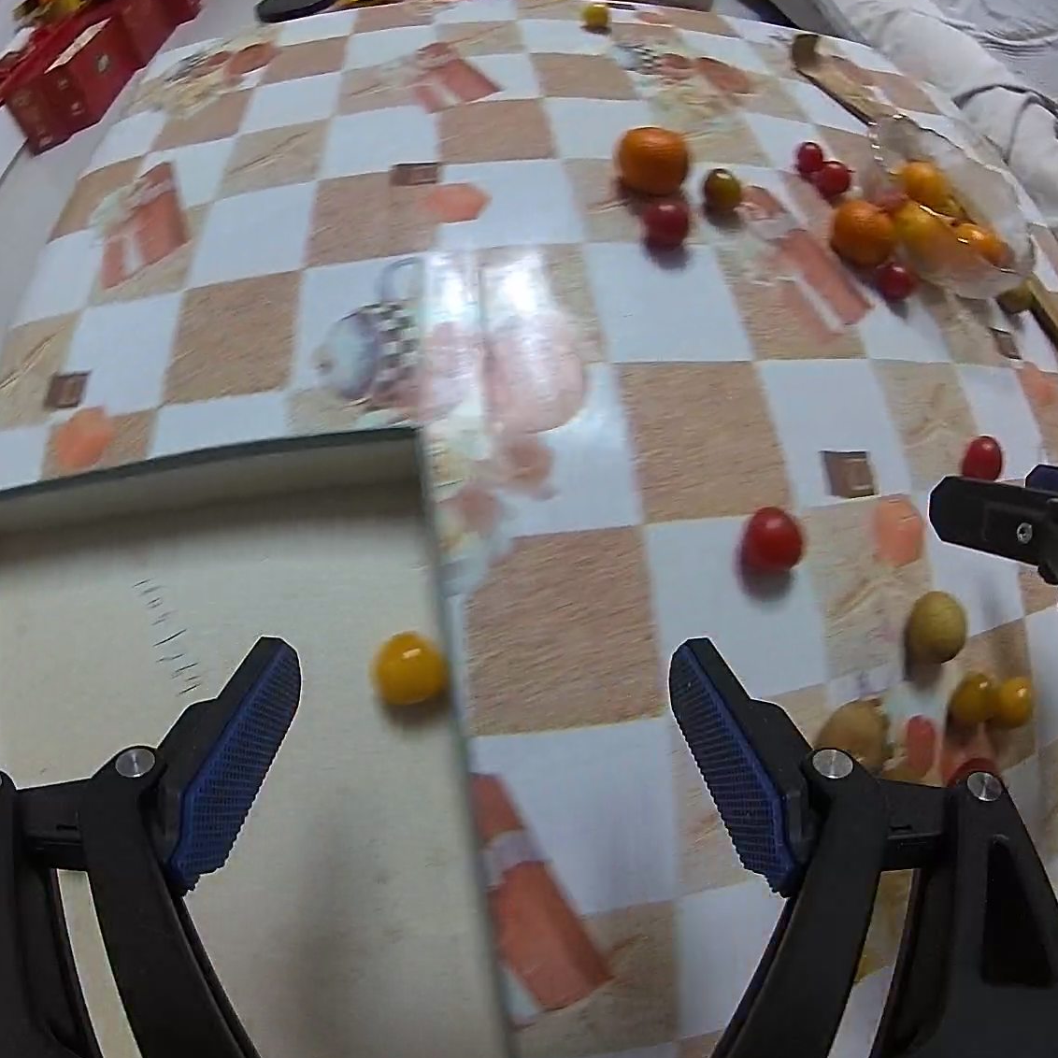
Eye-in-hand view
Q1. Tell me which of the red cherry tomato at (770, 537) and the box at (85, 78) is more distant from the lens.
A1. box

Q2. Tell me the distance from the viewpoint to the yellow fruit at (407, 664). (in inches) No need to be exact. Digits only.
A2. 6

